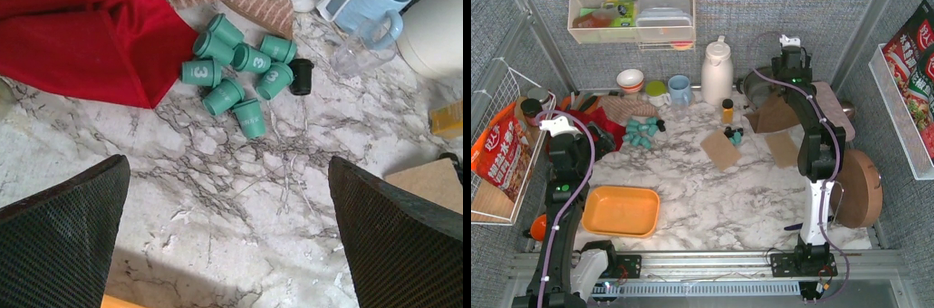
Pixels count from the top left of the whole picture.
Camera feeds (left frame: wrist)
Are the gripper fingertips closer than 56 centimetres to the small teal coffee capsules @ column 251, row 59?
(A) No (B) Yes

(B) Yes

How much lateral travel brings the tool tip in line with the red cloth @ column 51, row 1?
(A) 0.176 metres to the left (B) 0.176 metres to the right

(A) 0.176 metres to the left

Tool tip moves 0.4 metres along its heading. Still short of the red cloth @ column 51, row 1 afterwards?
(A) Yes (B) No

(B) No

